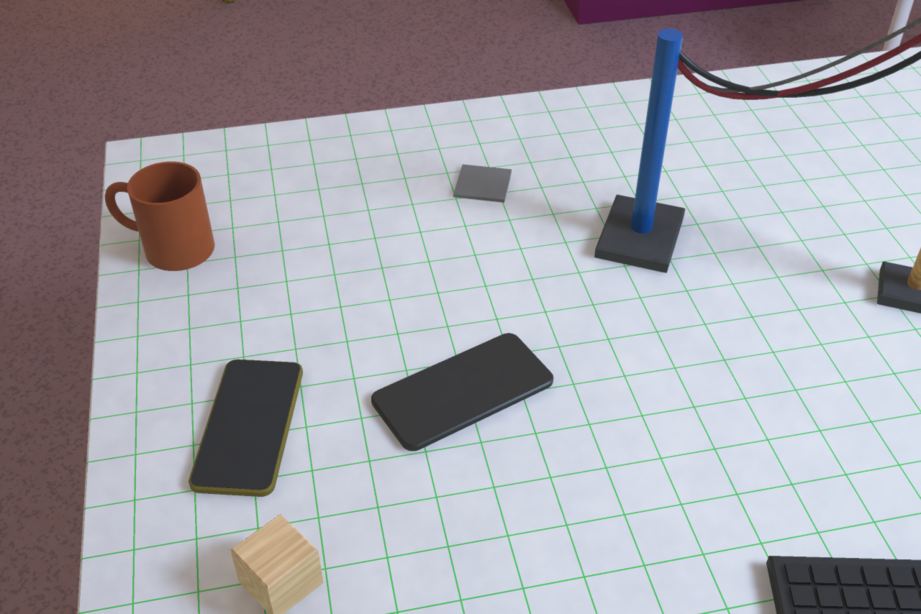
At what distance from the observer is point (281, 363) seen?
37.20 inches

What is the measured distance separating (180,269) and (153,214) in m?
0.072

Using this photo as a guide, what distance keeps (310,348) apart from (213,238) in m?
0.188

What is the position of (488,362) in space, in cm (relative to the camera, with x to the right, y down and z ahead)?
(2.5, 5.0, 94.6)

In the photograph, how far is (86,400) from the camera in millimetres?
1732

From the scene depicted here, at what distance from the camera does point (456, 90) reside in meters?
2.421

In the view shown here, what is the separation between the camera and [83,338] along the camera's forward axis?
183.7 centimetres

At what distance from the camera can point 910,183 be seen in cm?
115.1

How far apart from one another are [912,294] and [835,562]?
331 millimetres

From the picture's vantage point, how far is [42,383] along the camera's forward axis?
1.760 metres

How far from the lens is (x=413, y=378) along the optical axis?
0.931 meters

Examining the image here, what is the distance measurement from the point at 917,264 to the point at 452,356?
1.471 ft

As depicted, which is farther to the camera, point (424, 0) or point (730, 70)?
point (424, 0)

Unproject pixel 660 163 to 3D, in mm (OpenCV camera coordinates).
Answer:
(193, -138, 1010)

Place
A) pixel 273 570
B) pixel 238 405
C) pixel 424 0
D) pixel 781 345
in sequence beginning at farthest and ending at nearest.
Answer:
pixel 424 0 > pixel 781 345 > pixel 238 405 > pixel 273 570

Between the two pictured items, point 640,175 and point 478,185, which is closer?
point 640,175

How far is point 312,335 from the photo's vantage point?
982 millimetres
